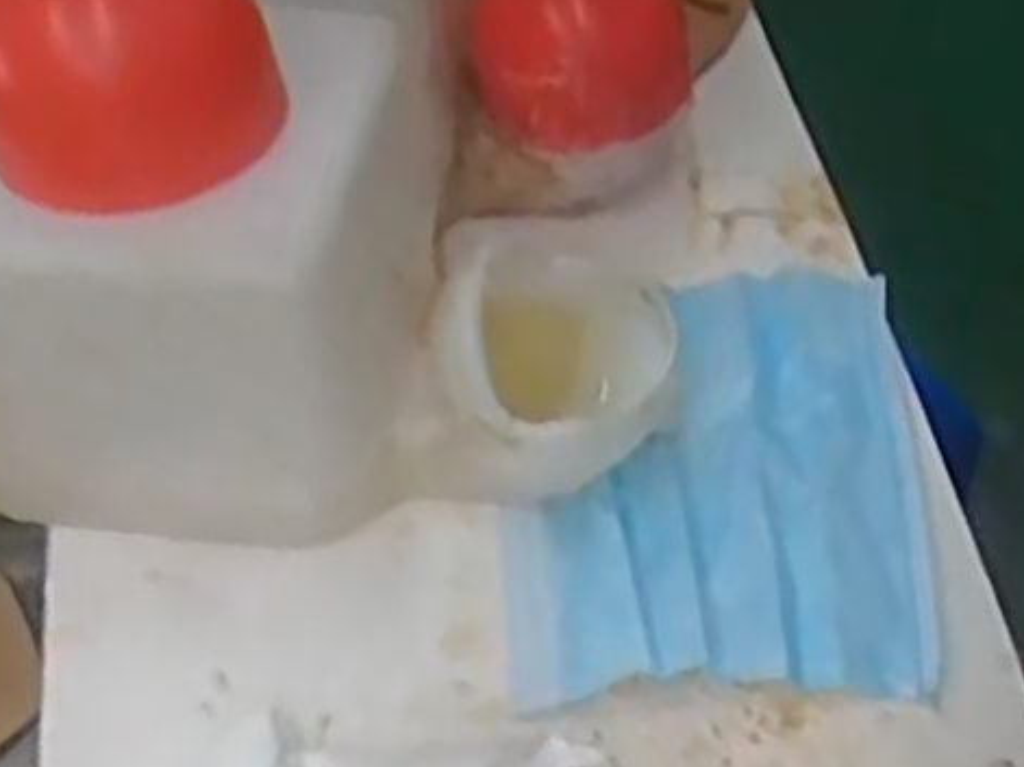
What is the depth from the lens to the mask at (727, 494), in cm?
45.5
